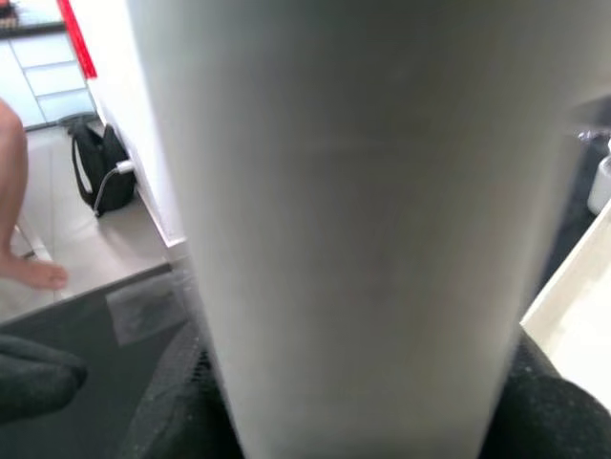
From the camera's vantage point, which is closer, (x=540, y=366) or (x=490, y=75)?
(x=490, y=75)

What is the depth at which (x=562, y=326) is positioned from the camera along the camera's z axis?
22.0 cm

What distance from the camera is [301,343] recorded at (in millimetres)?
61

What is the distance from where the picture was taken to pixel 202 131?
0.166 feet

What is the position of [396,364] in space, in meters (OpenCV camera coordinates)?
(0.014, 0.021, 0.061)

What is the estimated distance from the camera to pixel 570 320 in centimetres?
22.3

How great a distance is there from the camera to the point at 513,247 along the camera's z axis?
0.053 m

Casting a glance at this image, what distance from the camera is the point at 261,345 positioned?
0.207ft

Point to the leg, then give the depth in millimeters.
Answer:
(352,210), 51 millimeters

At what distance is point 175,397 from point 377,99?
0.178 ft

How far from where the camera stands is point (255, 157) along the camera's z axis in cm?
5.0

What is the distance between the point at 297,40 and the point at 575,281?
26.5 cm

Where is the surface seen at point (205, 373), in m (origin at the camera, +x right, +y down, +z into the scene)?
(-0.017, 0.025, 0.066)

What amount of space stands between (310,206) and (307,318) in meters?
0.018

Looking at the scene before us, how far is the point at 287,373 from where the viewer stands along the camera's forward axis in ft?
0.210

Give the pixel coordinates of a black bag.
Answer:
(116, 194)

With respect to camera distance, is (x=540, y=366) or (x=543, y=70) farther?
(x=540, y=366)

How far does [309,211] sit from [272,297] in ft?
0.050
